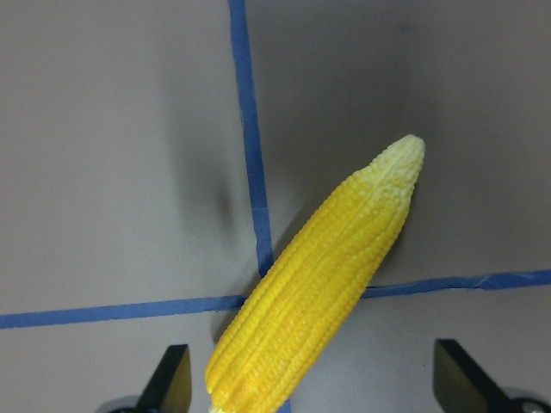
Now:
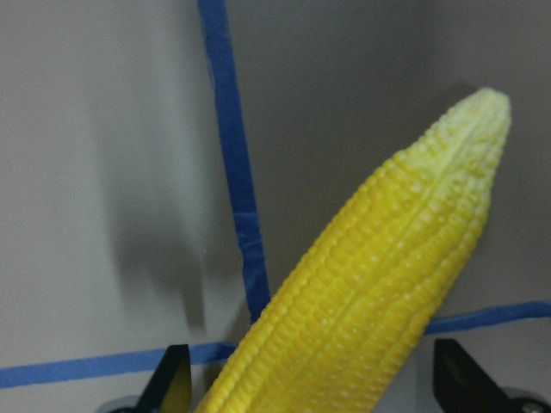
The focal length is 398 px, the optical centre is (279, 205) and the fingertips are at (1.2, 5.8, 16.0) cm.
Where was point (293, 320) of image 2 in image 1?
[286, 271]
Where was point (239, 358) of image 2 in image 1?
[253, 298]
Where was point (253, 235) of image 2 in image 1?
[264, 222]
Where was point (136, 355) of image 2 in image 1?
[182, 302]
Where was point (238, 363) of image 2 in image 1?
[251, 301]
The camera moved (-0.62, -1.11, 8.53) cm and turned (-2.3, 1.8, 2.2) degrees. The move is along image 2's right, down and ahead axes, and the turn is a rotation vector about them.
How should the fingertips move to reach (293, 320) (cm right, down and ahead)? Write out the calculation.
Match in image 1: (286, 271)
Lens distortion: small
With the camera's turn undone = (286, 271) rotated by (2.3, -1.8, -2.2) degrees = (276, 255)
Parallax in y = 255 − 320 = -65 px
Pixels from centre = 255 − 205 = 50 px
Depth = (focal length × move down − pixels from centre × move ahead) ÷ parallax = (398 × (-1.11) − 50 × 8.53) ÷ (-65) = (-441.78 − 426.5) ÷ (-65) = -868.28 ÷ (-65) = 13.4 cm
Right of the camera = (x − centre x) × depth ÷ focal length = (293 − 279) × 13.4 ÷ 398 = 0.5 cm
Down from the camera = (y − centre y) × depth ÷ focal length = (320 − 205) × 13.4 ÷ 398 = 3.9 cm
From the fingertips = (right, down, depth) − fingertips = (0.5, 3.9, 13.4) − (1.2, 5.8, 16.0) = (-0.7, -1.9, -2.6) cm
Between the fingers? no
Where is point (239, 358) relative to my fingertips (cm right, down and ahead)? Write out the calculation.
Match in image 1: (253, 298)
Lens distortion: small
With the camera's turn undone = (253, 298) rotated by (2.3, -1.8, -2.2) degrees = (244, 283)
Parallax in y = 283 − 358 = -75 px
Pixels from centre = 283 − 205 = 78 px
Depth = (focal length × move down − pixels from centre × move ahead) ÷ parallax = (398 × (-1.11) − 78 × 8.53) ÷ (-75) = (-441.78 − 665.34) ÷ (-75) = -1107.12 ÷ (-75) = 14.8 cm
Right of the camera = (x − centre x) × depth ÷ focal length = (239 − 279) × 14.8 ÷ 398 = -1.5 cm
Down from the camera = (y − centre y) × depth ÷ focal length = (358 − 205) × 14.8 ÷ 398 = 5.7 cm
From the fingertips = (right, down, depth) − fingertips = (-1.5, 5.7, 14.8) − (1.2, 5.8, 16.0) = (-2.7, -0.1, -1.2) cm
Between the fingers? maybe
